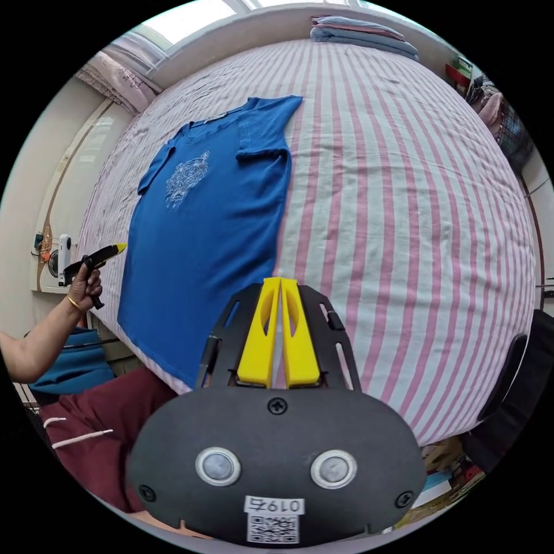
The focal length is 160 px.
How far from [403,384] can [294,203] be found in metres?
0.333

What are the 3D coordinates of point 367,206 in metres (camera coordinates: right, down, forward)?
(0.134, -0.111, 0.209)

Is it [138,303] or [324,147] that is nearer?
[324,147]

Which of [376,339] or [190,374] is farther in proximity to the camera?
[190,374]

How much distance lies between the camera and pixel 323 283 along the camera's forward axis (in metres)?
0.228

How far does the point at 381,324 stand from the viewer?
194 millimetres

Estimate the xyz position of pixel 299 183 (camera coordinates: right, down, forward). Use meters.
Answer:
(0.035, -0.163, 0.244)

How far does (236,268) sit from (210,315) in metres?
0.099

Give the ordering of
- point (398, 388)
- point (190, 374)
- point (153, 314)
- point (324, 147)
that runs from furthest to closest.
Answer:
point (153, 314) > point (190, 374) > point (324, 147) > point (398, 388)

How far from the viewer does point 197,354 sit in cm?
27.4

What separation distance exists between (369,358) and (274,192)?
29.7cm

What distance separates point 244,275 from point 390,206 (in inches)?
10.03

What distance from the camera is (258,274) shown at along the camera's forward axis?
0.826ft

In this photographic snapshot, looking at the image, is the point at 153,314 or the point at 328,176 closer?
the point at 328,176

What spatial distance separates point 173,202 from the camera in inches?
13.02

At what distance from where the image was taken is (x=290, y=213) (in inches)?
9.67

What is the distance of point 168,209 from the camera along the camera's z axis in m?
0.335

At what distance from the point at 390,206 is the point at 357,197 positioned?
2.11 inches

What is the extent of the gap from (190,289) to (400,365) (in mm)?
384

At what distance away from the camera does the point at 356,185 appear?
0.709 feet

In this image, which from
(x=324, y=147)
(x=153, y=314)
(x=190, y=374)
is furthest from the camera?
(x=153, y=314)

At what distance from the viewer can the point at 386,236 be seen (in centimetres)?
19.7

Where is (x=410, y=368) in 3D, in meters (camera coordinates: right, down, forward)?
(0.195, 0.130, 0.169)
